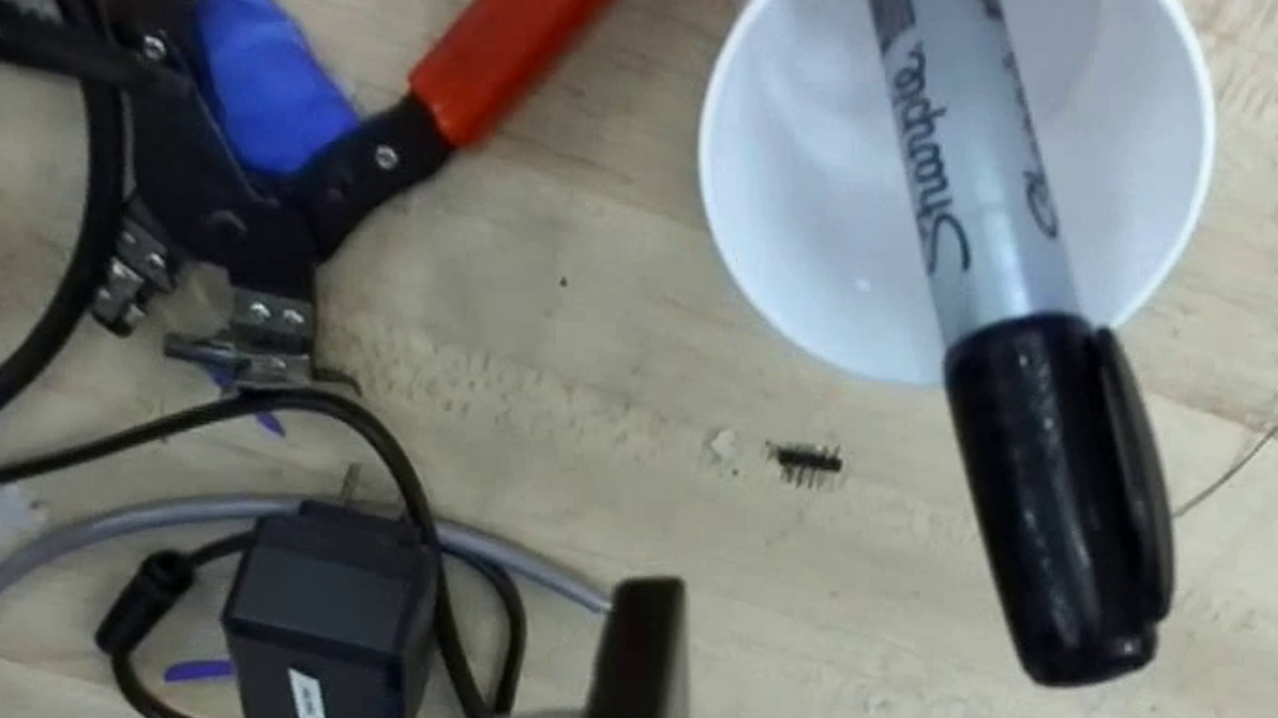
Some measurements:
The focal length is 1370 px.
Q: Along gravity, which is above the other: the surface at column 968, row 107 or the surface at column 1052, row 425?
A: The one that's higher is the surface at column 1052, row 425.
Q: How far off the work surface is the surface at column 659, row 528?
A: Measured up from the work surface, the surface at column 659, row 528 is at 0 millimetres.
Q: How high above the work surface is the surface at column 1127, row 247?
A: The surface at column 1127, row 247 is 75 millimetres above the work surface.
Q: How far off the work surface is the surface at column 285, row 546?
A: Relative to the work surface, the height of the surface at column 285, row 546 is 35 millimetres.
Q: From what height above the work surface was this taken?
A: The lens's height over the work surface is 269 millimetres.
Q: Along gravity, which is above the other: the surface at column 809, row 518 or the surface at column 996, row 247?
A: The one that's higher is the surface at column 996, row 247.
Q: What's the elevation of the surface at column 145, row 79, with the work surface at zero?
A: The surface at column 145, row 79 is 17 millimetres above the work surface.
